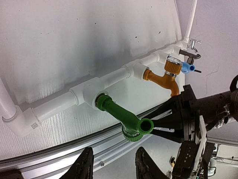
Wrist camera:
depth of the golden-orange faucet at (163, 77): 0.270 m
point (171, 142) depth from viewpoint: 0.593 m
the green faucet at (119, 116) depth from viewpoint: 0.180 m
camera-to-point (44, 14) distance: 0.182 m
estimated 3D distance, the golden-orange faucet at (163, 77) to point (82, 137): 0.221 m
